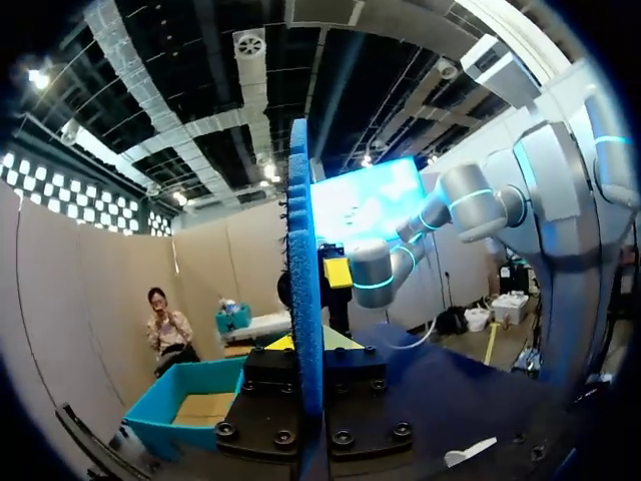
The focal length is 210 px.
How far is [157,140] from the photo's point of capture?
3.29 m

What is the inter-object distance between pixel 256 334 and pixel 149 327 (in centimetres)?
108.3

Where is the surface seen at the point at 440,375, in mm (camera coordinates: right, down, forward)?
(351, 373, 451)

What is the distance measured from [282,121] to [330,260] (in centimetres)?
543.8

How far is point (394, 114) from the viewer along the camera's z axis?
15.084 feet

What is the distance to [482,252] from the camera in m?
2.24

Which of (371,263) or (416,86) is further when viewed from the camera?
(416,86)

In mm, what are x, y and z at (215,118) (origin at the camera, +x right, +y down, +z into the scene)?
(-2194, -2715, 3557)

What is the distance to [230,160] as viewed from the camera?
530.0 cm

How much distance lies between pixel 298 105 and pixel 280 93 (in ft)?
1.86

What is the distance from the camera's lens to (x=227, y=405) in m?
0.50

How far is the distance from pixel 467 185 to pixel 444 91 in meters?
5.71

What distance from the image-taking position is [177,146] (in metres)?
3.77

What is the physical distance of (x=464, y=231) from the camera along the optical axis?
372 millimetres

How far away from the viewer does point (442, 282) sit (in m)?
2.22

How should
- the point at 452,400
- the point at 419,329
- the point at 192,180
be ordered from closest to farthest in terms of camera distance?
the point at 452,400 < the point at 419,329 < the point at 192,180

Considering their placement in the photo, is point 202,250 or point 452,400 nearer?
point 452,400

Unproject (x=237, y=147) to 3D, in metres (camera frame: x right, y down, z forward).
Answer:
(-2.132, -2.591, 4.910)

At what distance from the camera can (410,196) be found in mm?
1568

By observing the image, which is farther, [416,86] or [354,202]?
[416,86]

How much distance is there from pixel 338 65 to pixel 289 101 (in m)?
1.42

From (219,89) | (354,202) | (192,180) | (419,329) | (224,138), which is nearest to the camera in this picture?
(354,202)

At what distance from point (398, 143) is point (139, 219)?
805.3 centimetres
